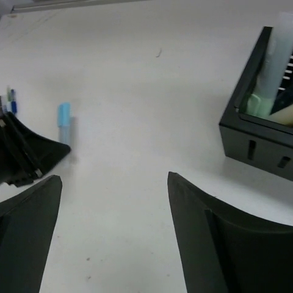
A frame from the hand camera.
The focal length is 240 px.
Compared with the fingertips, the black organizer box at (259, 143) sits off to the side by 5.1 inches right.
Measured along the approach axis, the fingertips are short of the black organizer box at (259, 143) by 2.5 inches.
